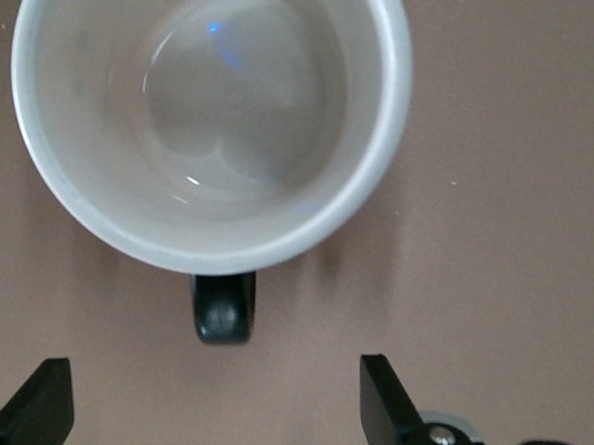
10 cm forward along the gripper axis — would that still leave it short of the mug at (212, 64)? Yes or no?
=> no
Side offset from my fingertips to the mug at (212, 64)?
=> 0.4 cm to the left
